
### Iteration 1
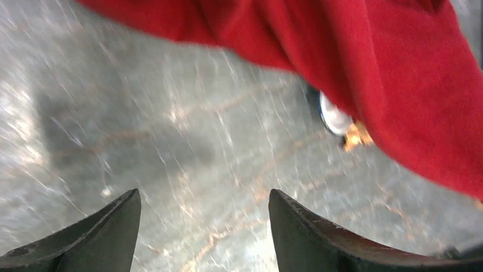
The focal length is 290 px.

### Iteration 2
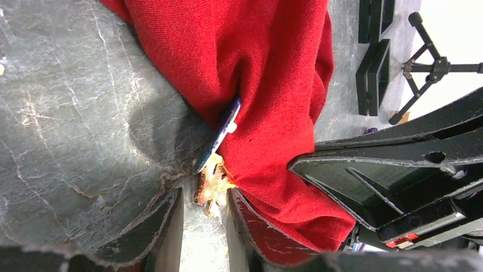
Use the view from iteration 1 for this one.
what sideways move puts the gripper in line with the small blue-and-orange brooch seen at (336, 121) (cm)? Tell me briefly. 8.8 centimetres to the right or so.

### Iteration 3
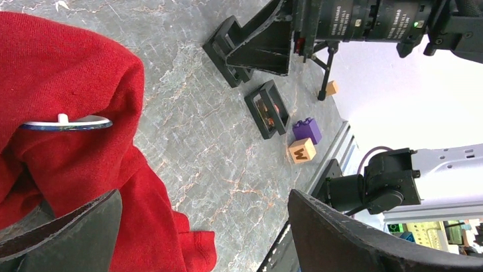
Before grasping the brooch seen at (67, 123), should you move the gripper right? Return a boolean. false
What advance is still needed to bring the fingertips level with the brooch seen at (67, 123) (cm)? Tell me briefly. Still 0.9 centimetres.

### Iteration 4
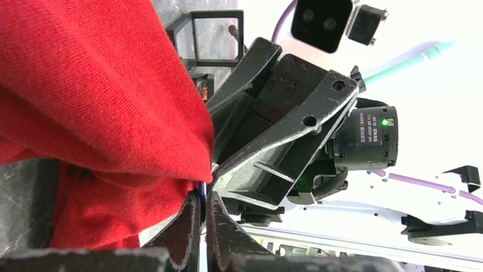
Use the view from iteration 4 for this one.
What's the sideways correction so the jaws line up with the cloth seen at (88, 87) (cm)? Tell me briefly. 3.2 centimetres to the left, more or less.
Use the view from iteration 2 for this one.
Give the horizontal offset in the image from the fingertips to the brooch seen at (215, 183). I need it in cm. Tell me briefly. Estimate: 0.6 centimetres to the right.
